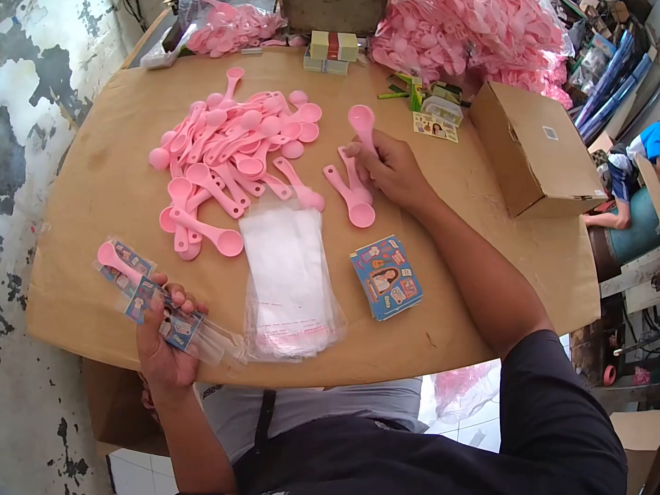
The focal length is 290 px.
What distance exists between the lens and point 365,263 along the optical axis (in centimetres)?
36.5

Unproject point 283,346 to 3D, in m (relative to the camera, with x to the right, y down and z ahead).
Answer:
(-0.055, 0.121, 0.328)

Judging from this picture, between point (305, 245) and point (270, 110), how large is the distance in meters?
0.24

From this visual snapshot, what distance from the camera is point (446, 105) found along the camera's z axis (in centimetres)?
49.5

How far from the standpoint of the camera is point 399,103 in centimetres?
50.3

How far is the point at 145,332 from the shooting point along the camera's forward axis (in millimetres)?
255

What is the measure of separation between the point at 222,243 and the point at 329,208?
160 mm

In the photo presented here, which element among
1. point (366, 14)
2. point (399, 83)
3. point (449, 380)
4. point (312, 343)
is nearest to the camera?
point (312, 343)

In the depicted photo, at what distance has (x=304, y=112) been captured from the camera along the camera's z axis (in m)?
0.43

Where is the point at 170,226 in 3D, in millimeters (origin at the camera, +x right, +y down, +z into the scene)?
(-221, -26, 349)

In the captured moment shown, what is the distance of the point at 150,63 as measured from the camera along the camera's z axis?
462 millimetres

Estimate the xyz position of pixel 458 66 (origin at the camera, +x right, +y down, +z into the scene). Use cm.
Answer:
(27.9, -37.4, 46.5)

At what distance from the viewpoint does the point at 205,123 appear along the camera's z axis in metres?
0.41

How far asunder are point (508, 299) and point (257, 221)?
0.35 metres

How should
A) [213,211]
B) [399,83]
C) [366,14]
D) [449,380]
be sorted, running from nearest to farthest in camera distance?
1. [213,211]
2. [366,14]
3. [399,83]
4. [449,380]

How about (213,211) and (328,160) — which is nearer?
(213,211)

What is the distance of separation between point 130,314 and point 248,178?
25.4cm

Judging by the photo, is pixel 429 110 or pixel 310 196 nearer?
pixel 310 196

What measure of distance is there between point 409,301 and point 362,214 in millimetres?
137

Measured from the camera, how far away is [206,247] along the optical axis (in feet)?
1.20

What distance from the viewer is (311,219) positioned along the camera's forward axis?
386mm

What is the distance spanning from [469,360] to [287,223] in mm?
333

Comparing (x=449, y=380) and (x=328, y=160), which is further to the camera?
(x=449, y=380)
